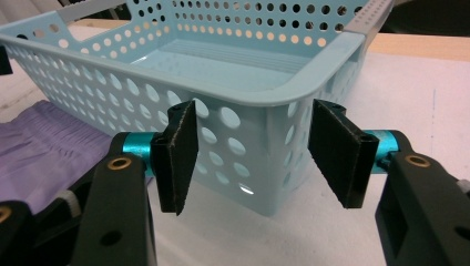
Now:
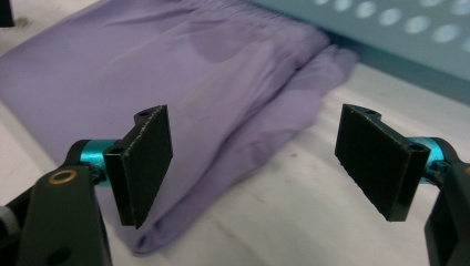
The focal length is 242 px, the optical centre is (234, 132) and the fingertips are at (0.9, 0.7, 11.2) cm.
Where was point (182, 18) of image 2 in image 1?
[19, 151]
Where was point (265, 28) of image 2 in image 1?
[69, 156]
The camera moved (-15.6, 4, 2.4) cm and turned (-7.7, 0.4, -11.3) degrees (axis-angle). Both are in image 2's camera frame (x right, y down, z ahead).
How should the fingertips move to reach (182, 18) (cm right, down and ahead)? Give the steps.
In image 1: (19, 151)
Lens distortion: small
Corrected for the turn = (19, 151) rotated by (7.7, -0.4, 11.3) degrees = (17, 75)
Parallax in x = 17 - 182 = -165 px
Pixels from centre = 17 - 234 = -217 px
Depth = (focal length · move right - pixels from centre · move ahead) / parallax = (242 · (-15.6) - (-217) · 2.4) / (-165) = (-3775.2 - (-520.8)) / (-165) = -3254.4 / (-165) = 19.7 cm
Right of the camera = (x - centre x) · depth / focal length = (182 - 234) · 19.7 / 242 = -4.2 cm
Down from the camera = (y - centre y) · depth / focal length = (18 - 132) · 19.7 / 242 = -9.3 cm
Offset = (right, down, depth) - fingertips = (-4.2, -9.3, 19.7) - (0.9, 0.7, 11.2) = (-5.1, -10.0, 8.5) cm
Between the fingers? no
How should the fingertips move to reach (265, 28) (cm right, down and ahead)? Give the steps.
In image 1: (69, 156)
Lens distortion: small
Corrected for the turn = (69, 156) rotated by (7.7, -0.4, 11.3) degrees = (67, 90)
Parallax in x = 67 - 265 = -198 px
Pixels from centre = 67 - 234 = -167 px
Depth = (focal length · move right - pixels from centre · move ahead) / parallax = (242 · (-15.6) - (-167) · 2.4) / (-198) = (-3775.2 - (-400.8)) / (-198) = -3374.4 / (-198) = 17.0 cm
Right of the camera = (x - centre x) · depth / focal length = (265 - 234) · 17.0 / 242 = 2.2 cm
Down from the camera = (y - centre y) · depth / focal length = (28 - 132) · 17.0 / 242 = -7.3 cm
Offset = (right, down, depth) - fingertips = (2.2, -7.3, 17.0) - (0.9, 0.7, 11.2) = (1.3, -8.0, 5.8) cm
Between the fingers? no
